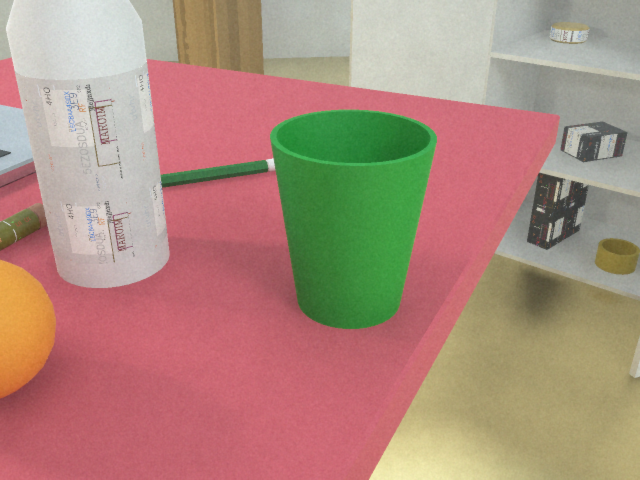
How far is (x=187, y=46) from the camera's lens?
7.375 feet

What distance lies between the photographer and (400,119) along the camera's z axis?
33.2 cm

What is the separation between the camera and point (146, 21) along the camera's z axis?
3.324 metres

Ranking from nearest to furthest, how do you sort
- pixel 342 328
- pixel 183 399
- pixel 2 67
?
pixel 183 399 < pixel 342 328 < pixel 2 67

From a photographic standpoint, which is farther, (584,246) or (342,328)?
(584,246)

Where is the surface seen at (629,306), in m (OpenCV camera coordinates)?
(0.676, 0.145, 1.464)

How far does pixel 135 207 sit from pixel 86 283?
0.051 metres

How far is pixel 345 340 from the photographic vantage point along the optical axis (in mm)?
321

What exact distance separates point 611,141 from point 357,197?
143.3cm

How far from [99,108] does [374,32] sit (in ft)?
3.782

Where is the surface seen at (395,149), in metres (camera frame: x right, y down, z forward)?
(0.038, -0.046, 0.338)

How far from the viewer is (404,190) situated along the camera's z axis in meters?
0.290

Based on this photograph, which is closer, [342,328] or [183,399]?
[183,399]

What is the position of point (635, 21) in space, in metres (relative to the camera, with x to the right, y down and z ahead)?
(0.739, -0.512, 1.569)

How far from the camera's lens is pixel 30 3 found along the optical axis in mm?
300

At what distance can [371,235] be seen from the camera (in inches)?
11.69

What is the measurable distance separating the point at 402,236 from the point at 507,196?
0.187 meters

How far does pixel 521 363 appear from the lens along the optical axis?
1.291m

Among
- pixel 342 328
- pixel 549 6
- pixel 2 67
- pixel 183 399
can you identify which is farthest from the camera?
pixel 549 6

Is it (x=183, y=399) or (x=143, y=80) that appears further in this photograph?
(x=143, y=80)

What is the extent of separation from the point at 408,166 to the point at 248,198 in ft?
0.653

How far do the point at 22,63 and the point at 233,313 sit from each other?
15.5 centimetres

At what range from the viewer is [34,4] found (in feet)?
0.982
